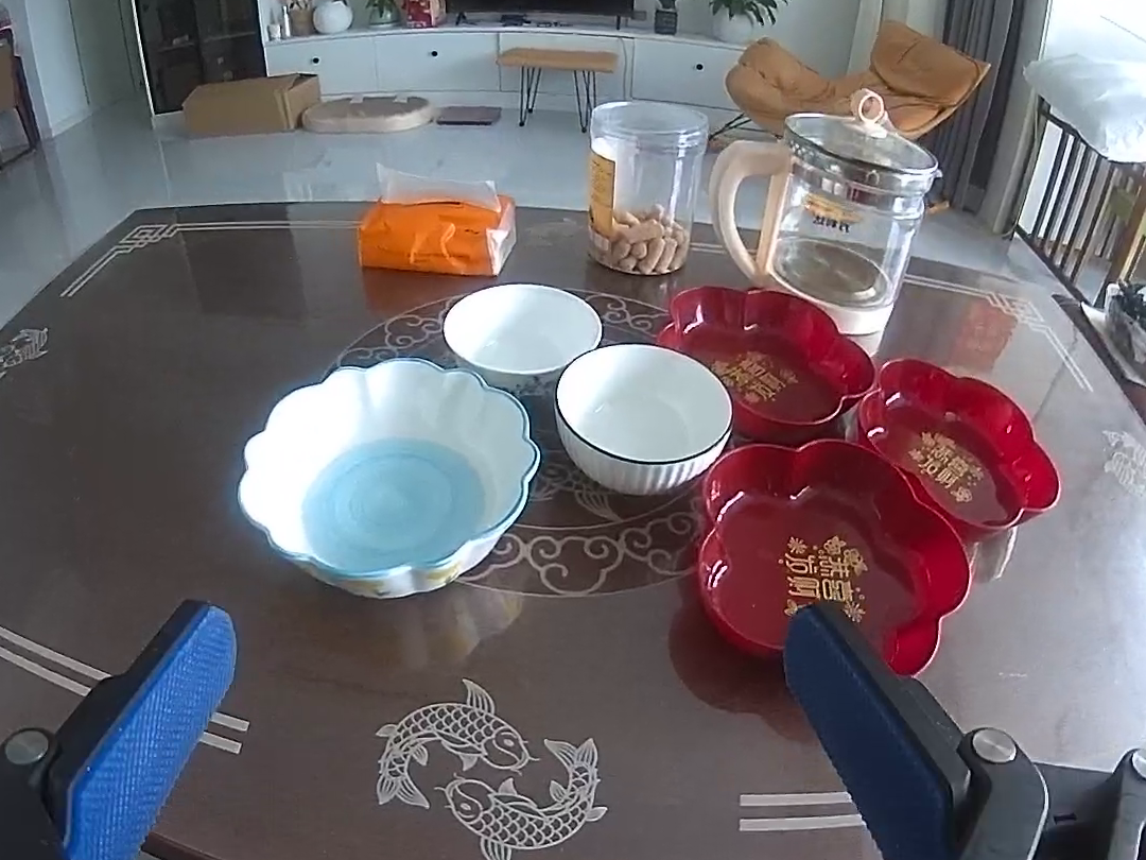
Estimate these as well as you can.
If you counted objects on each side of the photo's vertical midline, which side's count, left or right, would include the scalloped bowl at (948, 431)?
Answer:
Right
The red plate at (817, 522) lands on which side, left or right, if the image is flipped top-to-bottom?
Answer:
Right
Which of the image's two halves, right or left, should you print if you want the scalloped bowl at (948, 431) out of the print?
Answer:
Left
